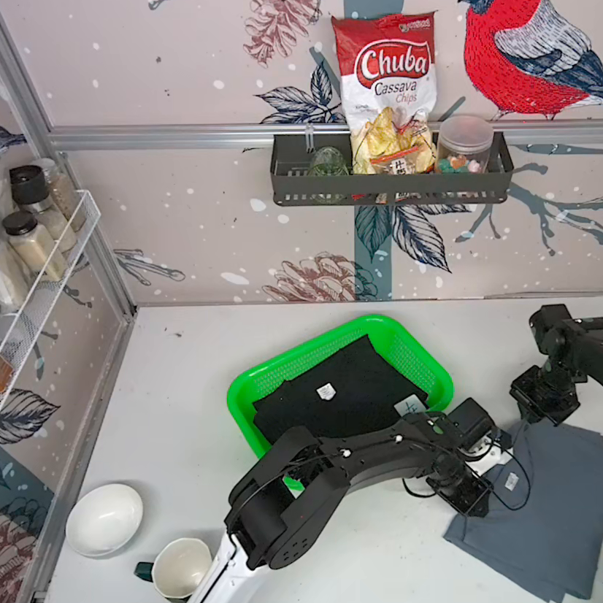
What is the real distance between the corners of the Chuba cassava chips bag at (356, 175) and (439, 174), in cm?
14.2
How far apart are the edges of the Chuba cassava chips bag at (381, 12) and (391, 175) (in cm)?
23.7
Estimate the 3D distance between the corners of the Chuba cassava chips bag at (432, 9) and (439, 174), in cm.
24.8
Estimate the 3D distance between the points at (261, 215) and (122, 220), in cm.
28.7
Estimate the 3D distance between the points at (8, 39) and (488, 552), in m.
1.10
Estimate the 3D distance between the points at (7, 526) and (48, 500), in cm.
12.1
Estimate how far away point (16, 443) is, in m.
0.89
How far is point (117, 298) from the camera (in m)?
1.22
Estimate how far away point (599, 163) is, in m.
1.05
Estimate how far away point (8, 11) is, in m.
0.80
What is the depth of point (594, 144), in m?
1.01
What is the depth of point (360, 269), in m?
1.23
